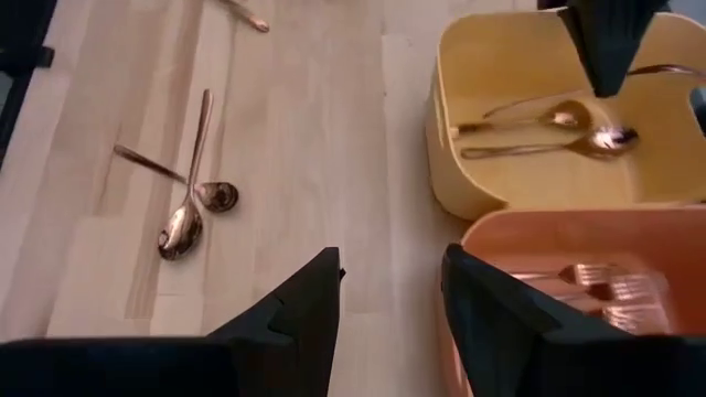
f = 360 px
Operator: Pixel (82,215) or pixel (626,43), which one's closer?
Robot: pixel (626,43)
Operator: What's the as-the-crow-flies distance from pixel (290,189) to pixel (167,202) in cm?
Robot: 13.2 centimeters
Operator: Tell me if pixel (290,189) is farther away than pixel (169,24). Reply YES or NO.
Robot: NO
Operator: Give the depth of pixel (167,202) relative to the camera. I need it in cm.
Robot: 38.0 centimeters
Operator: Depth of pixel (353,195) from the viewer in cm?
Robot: 39.6 centimeters
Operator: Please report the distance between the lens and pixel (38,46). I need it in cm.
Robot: 42.7 centimeters
